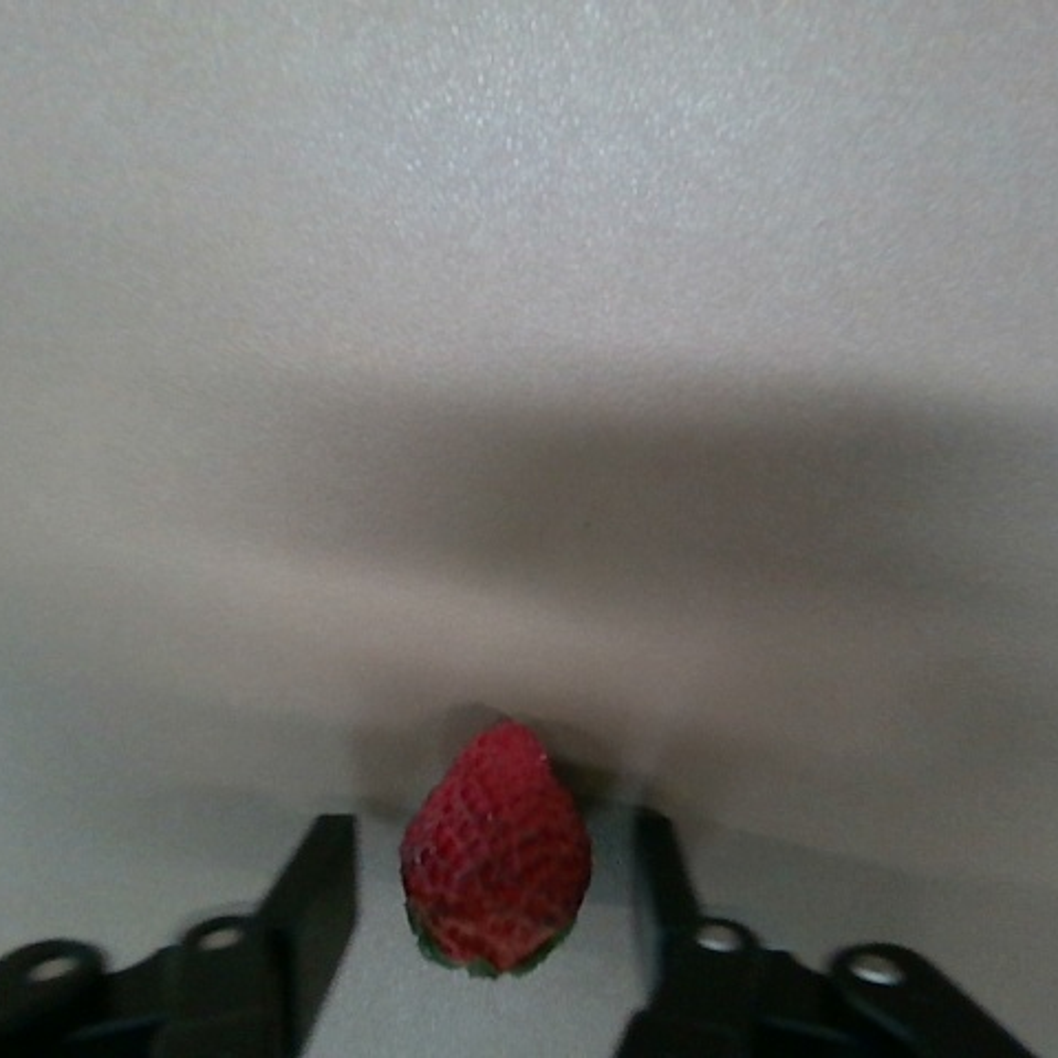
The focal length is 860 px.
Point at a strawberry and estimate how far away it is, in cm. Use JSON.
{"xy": [497, 847], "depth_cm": 13.0}
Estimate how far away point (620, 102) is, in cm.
11.9
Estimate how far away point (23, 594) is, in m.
0.154
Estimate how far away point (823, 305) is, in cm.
12.3
